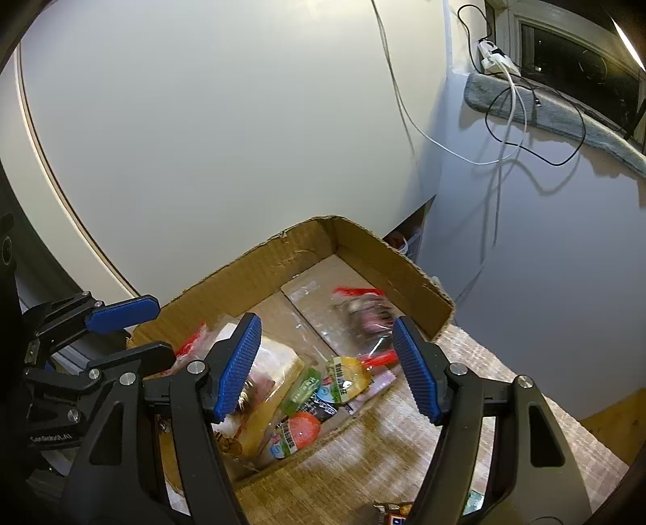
depth from camera for the point at column 377, row 103
Options: 11.6 cm | 7.2 cm | 18.7 cm | 30.1 cm
Answer: 30.1 cm
depth from camera for the point at column 359, row 429
Options: 9.8 cm | 47.4 cm | 16.5 cm | 28.0 cm
Answer: 16.5 cm
depth from camera for the point at column 236, row 307
Options: 13.3 cm | 24.7 cm
Answer: 24.7 cm
depth from camera for the point at column 273, row 90
Options: 14.0 cm | 30.0 cm | 20.5 cm
Answer: 20.5 cm
depth from camera for the point at column 232, row 294
Options: 158.0 cm | 84.2 cm | 44.8 cm | 23.9 cm
Answer: 23.9 cm
depth from camera for the point at column 442, row 116
Options: 73.8 cm | 24.8 cm | 42.8 cm | 14.4 cm
Answer: 42.8 cm
How far is the point at column 353, row 251 from where the picture was taken?
Options: 26.8 cm | 80.3 cm | 46.4 cm
Answer: 26.8 cm
